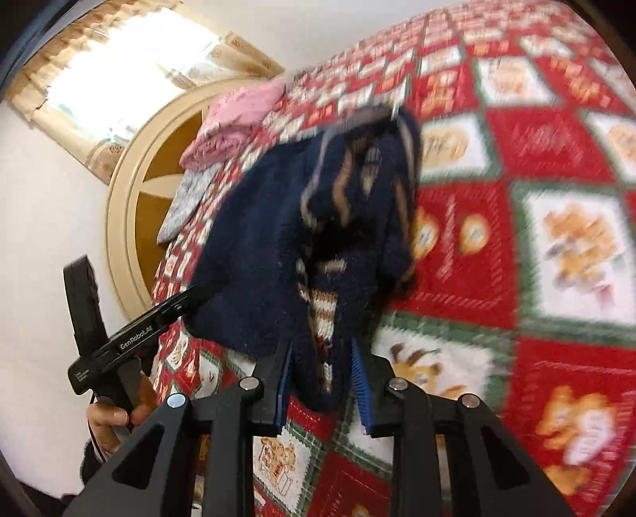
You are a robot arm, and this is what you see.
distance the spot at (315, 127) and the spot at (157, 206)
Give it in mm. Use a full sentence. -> The spot at (315, 127) and the spot at (157, 206) are 1003 mm apart.
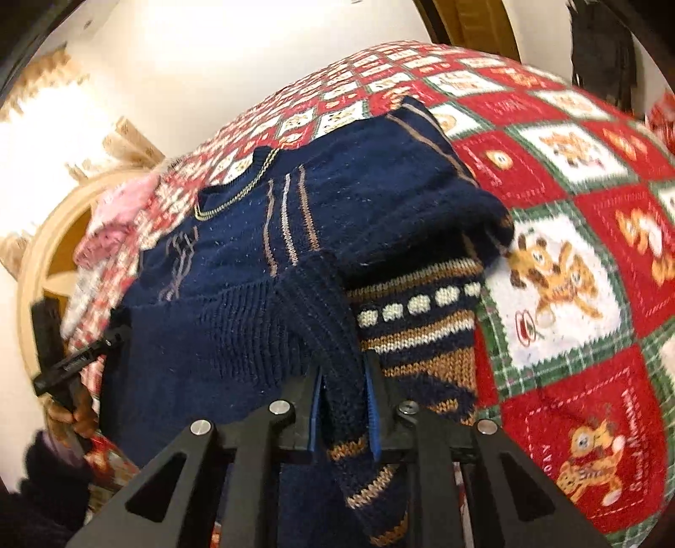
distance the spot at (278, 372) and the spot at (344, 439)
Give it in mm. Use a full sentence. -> The spot at (278, 372) and the spot at (344, 439) are 49 mm apart.
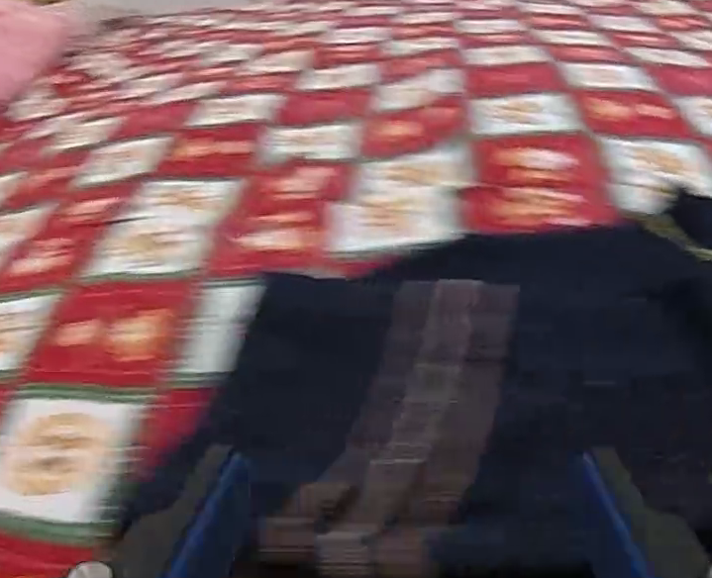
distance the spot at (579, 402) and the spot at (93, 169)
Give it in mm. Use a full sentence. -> The spot at (579, 402) and the spot at (93, 169) are 493 mm apart.
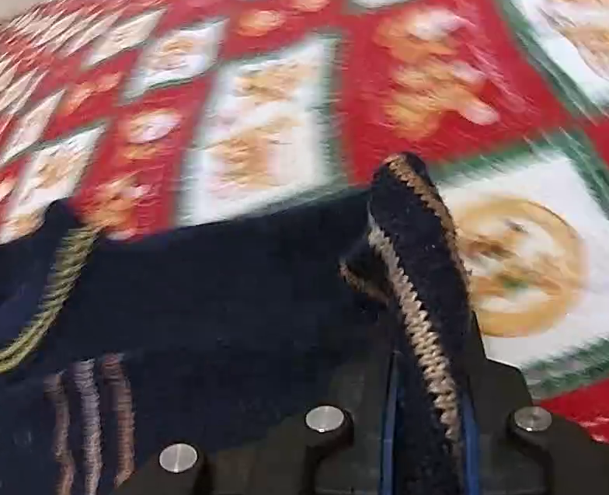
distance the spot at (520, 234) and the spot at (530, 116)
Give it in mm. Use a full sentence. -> The spot at (520, 234) and the spot at (530, 116) are 57 mm apart.
